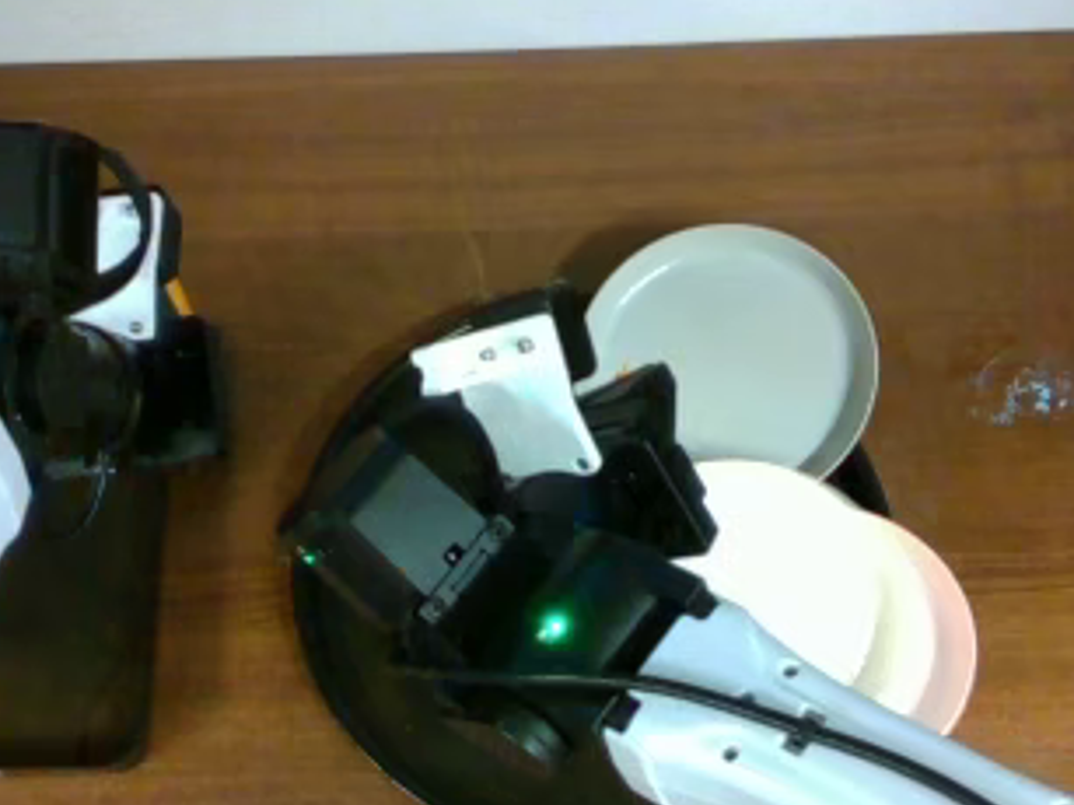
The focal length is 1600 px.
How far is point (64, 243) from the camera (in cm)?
62.7
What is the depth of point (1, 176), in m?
0.602
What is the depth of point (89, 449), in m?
0.680
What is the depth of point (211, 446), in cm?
71.8
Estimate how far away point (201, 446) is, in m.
0.719
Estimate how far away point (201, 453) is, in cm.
71.9
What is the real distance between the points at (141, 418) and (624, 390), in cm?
21.1
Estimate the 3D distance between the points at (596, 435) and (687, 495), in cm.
4.5
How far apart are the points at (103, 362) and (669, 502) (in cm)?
24.1
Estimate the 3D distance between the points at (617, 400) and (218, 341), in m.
0.189
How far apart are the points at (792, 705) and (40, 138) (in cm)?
35.2
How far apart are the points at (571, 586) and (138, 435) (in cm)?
25.2
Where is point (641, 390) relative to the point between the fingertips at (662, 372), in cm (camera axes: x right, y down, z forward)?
-1.2, 1.1, -3.5
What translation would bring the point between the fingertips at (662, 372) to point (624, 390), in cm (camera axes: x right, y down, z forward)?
-2.2, 1.3, -5.7
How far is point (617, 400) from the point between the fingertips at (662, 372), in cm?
7.8
